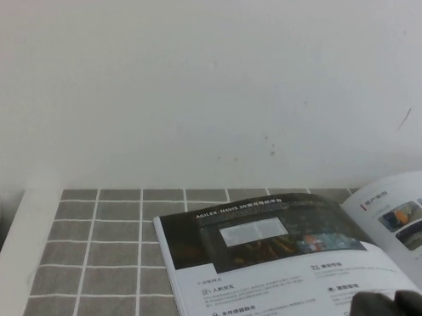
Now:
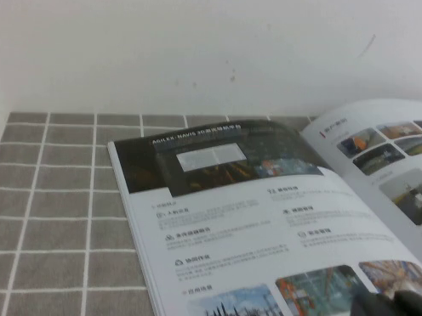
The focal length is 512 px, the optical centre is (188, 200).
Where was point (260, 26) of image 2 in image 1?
[298, 106]
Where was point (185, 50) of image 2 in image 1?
[226, 129]
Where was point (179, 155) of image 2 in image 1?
[222, 230]
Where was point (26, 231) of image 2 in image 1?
[79, 309]
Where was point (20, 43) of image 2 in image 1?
[75, 128]
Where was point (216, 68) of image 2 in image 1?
[256, 145]
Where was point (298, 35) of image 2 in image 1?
[335, 113]
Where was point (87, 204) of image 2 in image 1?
[135, 280]
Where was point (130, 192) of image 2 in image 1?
[176, 268]
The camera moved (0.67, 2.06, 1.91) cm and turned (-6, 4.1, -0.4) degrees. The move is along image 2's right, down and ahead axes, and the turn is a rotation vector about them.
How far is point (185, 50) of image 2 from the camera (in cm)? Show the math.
Match in image 1: (226, 129)
Lens distortion: small
Corrected for the turn = (226, 129) rotated by (6, -4.1, 0.4) degrees = (190, 74)
Shift in y = 74 - 50 = 24 px
Pixels from centre = 74 - 200 = -126 px
Depth = (focal length * move down - pixels from centre * move ahead) / shift = (512 * 2.06 - (-126) * 1.91) / 24 = (1054.72 - (-240.66)) / 24 = 1295.38 / 24 = 54.0 cm
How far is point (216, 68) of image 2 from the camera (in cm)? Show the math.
Match in image 1: (256, 145)
Lens distortion: small
Corrected for the turn = (256, 145) rotated by (6, -4.1, 0.4) degrees = (220, 91)
Shift in y = 91 - 68 = 23 px
Pixels from centre = 91 - 200 = -109 px
Depth = (focal length * move down - pixels from centre * move ahead) / shift = (512 * 2.06 - (-109) * 1.91) / 23 = (1054.72 - (-208.19)) / 23 = 1262.91 / 23 = 54.9 cm
